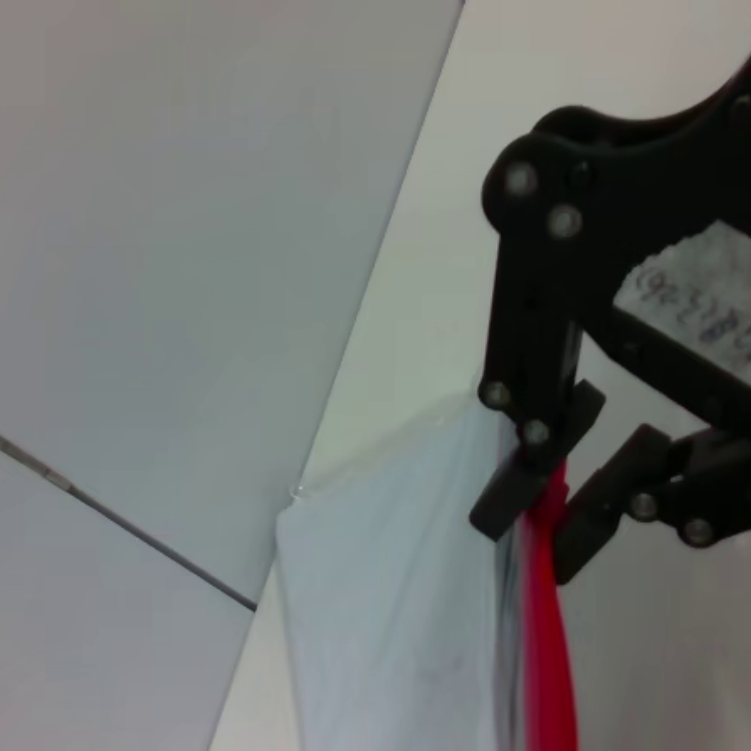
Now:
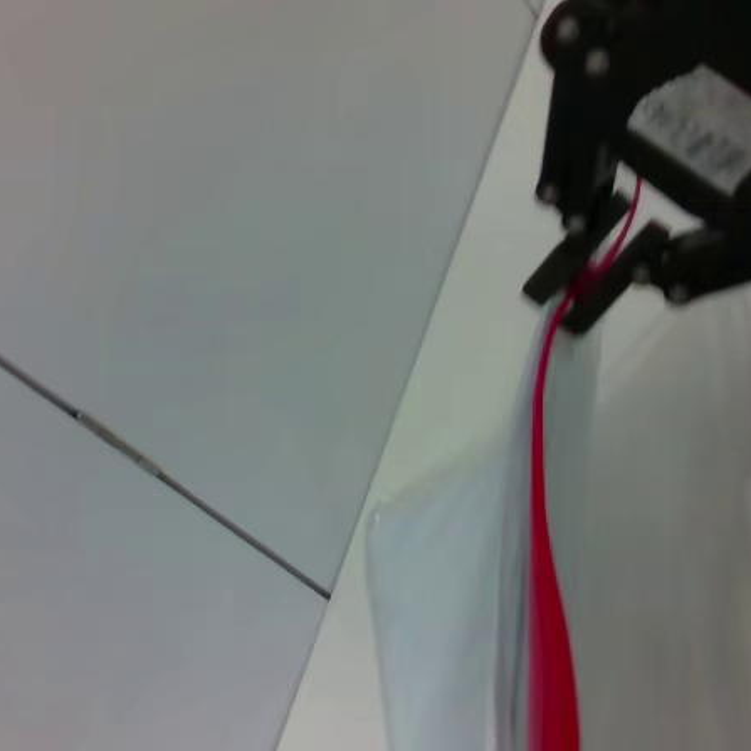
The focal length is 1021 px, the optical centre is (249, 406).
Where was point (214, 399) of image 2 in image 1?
[126, 405]
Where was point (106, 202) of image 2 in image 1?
[2, 197]
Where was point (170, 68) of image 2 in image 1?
[70, 53]
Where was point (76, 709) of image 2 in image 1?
out of view
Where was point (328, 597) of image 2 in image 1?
[254, 608]
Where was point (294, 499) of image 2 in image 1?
[215, 507]
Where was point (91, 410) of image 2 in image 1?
out of view
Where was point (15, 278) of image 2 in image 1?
out of view
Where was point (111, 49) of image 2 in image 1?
[4, 33]
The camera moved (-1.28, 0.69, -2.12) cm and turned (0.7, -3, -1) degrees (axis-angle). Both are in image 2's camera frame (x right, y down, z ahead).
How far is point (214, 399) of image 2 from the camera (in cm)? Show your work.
Same point in image 1: (126, 405)
Lens distortion: small
Corrected for the turn = (126, 405) rotated by (-0.7, 3, 1) degrees = (180, 416)
Parallax in x = 180 - 214 = -34 px
Pixels from centre = 180 - 249 = -69 px
Depth = (focal length * move right - pixels from centre * move ahead) / parallax = (1021 * (-1.28) - (-69) * (-2.12)) / (-34) = (-1306.88 - 146.28) / (-34) = -1453.16 / (-34) = 42.7 cm
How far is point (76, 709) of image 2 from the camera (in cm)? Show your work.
Same point in image 1: out of view, so can't triangulate
Depth by eye ≈ 38.6 cm
